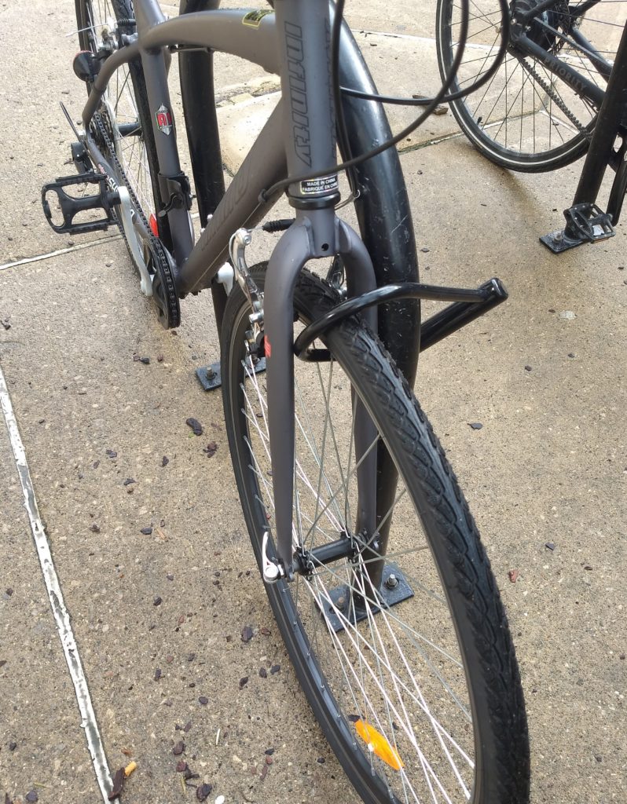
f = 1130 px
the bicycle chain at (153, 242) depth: 185.9 centimetres
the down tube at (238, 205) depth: 149.8 centimetres
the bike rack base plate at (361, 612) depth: 170.9 centimetres
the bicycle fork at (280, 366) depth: 131.8 centimetres
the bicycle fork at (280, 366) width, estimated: 13.0 centimetres
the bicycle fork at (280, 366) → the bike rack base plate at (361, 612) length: 54.2 centimetres
